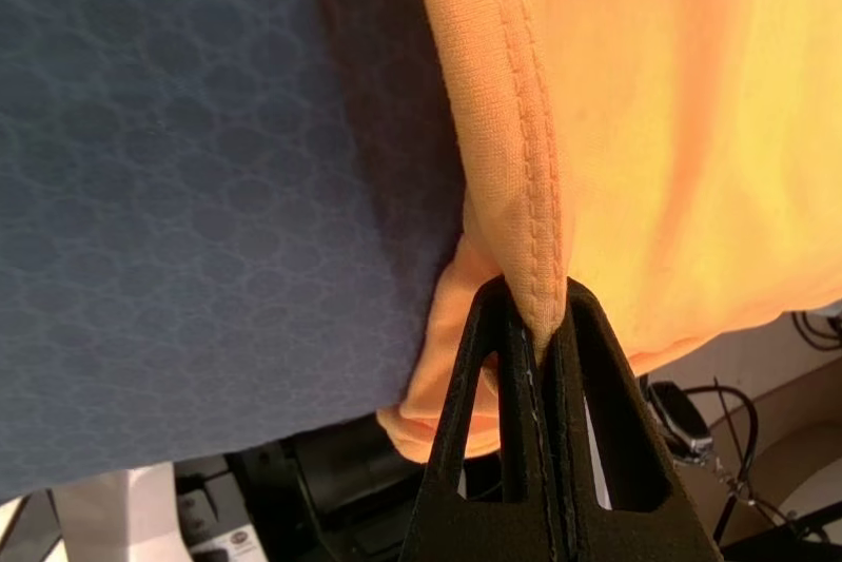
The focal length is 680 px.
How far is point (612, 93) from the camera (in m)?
0.118
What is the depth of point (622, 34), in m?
0.112
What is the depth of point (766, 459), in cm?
118.7
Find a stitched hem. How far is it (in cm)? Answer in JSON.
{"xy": [524, 139], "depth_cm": 9.5}
